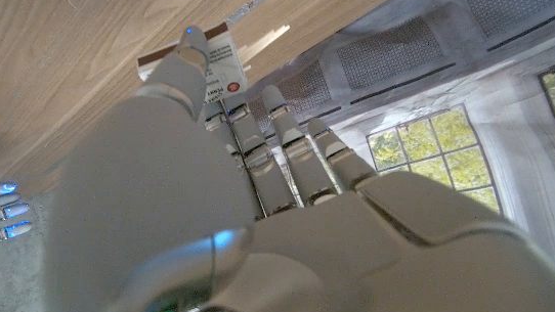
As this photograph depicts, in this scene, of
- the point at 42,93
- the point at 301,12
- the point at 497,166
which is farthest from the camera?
the point at 497,166

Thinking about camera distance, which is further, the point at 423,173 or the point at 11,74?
the point at 423,173

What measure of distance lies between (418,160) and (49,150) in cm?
72.9

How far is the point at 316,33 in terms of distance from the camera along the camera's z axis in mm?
483

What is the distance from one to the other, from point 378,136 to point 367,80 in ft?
0.353

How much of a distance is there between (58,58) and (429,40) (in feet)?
1.939

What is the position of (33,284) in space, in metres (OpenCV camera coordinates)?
(-0.704, 0.342, 0.583)

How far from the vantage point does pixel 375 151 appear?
478 millimetres

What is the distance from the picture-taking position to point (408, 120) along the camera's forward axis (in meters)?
0.462

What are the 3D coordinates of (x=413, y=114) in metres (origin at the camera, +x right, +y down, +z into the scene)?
(0.252, -0.073, 0.460)

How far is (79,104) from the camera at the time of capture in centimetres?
32.4

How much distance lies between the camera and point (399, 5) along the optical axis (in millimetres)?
494

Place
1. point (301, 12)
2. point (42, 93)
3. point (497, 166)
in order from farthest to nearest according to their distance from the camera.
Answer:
1. point (497, 166)
2. point (301, 12)
3. point (42, 93)

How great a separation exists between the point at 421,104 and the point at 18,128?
0.678 meters

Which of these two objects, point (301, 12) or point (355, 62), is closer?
point (301, 12)

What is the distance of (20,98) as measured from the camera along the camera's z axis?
0.256 m

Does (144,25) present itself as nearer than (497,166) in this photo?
Yes

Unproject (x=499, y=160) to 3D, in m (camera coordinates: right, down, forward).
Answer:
(0.373, 0.007, 0.431)

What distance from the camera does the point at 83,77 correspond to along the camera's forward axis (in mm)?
275

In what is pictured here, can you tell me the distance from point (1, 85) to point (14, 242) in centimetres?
66.2

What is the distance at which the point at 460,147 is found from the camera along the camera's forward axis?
443 mm

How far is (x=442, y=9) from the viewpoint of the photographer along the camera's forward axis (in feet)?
1.560

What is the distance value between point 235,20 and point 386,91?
1.046ft
